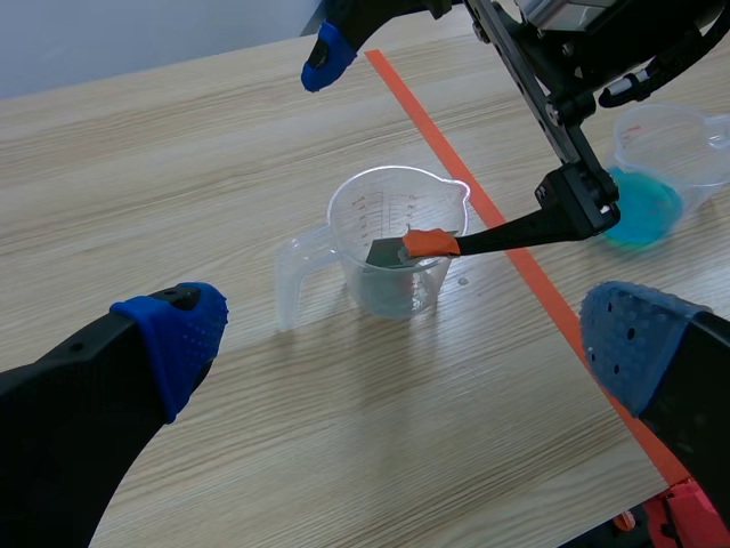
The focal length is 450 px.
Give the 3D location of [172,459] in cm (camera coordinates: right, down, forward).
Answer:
(-13.0, 11.7, 29.6)

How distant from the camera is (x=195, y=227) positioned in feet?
1.317

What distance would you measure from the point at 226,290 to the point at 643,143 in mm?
382

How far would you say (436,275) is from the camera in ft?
1.031

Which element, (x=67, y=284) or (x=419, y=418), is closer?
(x=419, y=418)

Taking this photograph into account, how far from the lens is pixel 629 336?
0.095 m

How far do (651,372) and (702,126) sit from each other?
0.373 m

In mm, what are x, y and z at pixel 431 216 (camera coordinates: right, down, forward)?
(48, -51, 340)

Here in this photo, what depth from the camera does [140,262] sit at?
381 mm

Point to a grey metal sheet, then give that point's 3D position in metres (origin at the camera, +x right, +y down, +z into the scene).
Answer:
(386, 251), at (0.011, -0.020, 0.291)

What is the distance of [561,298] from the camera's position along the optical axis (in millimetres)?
365

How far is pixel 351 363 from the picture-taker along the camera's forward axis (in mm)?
333

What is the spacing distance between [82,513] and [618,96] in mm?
230

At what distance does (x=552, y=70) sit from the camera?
193 millimetres

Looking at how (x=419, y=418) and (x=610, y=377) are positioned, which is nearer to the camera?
(x=610, y=377)

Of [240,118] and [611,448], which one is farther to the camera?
[240,118]

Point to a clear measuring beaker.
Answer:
(355, 219)

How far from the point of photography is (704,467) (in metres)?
0.081

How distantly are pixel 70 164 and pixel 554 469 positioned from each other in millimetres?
508
